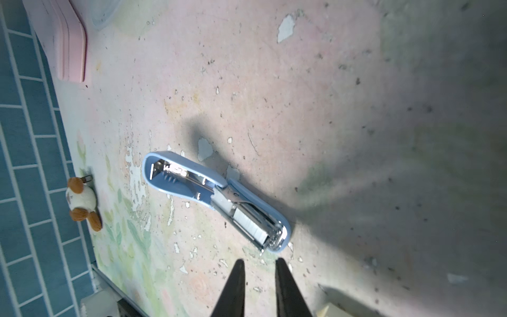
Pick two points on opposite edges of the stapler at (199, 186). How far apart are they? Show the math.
Real span ~ 11.3 cm
Edge pixels: (146, 155), (289, 239)
Span in the image = sqrt((289 - 146)**2 + (239 - 155)**2) = 166 px
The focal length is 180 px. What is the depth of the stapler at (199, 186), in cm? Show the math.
Depth = focal length * real span / span in the image = 180 * 11.3 / 166 = 12.3 cm
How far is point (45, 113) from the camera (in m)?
0.433
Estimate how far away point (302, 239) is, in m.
0.114
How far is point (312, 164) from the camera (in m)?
0.103
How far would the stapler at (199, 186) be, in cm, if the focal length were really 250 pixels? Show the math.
Depth = focal length * real span / span in the image = 250 * 11.3 / 166 = 17.0 cm
